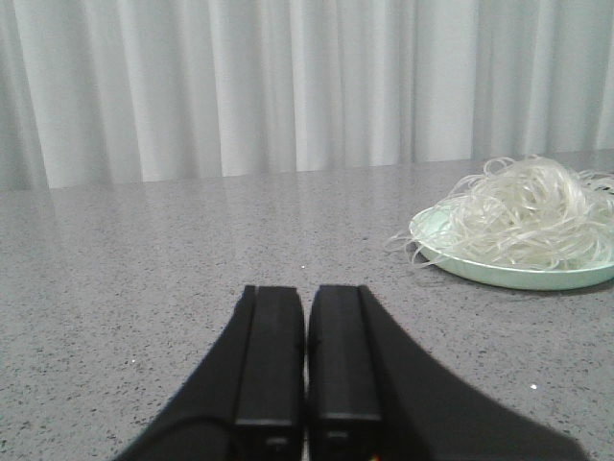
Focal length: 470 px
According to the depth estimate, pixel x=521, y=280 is 14 inches from the camera.
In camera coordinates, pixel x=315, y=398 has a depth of 3 inches.
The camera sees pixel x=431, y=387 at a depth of 3 inches.
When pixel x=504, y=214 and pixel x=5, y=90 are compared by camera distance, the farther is pixel x=5, y=90.
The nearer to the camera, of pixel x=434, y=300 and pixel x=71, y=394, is pixel x=71, y=394.
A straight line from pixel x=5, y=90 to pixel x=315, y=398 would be 34 inches long.
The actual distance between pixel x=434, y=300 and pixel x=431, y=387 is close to 11 inches.
